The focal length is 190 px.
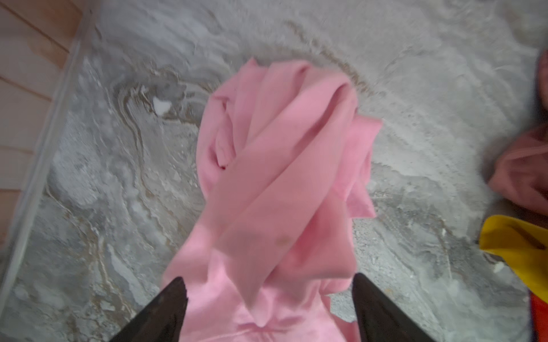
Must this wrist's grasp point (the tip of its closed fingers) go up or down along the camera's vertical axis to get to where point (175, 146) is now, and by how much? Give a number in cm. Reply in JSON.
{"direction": "up", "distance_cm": 7.9}

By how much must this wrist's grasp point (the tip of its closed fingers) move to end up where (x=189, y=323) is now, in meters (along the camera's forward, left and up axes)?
(0.046, 0.058, -0.051)

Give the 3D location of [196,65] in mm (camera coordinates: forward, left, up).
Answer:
(211, 80, 113)

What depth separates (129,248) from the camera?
199 mm

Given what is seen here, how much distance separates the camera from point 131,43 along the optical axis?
21.5 centimetres

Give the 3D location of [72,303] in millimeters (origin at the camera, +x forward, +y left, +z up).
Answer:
(196, 203, -124)

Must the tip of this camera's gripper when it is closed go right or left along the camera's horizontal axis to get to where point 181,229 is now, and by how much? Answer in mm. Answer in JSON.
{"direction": "left", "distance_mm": 90}

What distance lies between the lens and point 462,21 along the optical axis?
0.21 metres

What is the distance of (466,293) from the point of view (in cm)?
19.0

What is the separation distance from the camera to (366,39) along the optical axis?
8.26 inches

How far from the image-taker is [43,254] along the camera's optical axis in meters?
0.20

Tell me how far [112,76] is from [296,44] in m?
0.21

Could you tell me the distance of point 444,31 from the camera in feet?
0.69

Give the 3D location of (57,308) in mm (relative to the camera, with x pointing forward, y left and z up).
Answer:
(196, 218, -128)

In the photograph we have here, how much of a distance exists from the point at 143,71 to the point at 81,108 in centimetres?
7.7

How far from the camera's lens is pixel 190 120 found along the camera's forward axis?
0.21m

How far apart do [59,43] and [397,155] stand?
0.44 m

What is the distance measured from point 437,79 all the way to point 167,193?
0.31 metres

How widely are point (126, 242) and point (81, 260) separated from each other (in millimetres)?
51

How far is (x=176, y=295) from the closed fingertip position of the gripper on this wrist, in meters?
0.04

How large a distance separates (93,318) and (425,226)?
1.149ft

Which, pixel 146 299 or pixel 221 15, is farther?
pixel 221 15

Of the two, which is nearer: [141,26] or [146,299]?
[146,299]

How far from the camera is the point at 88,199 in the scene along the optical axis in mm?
203
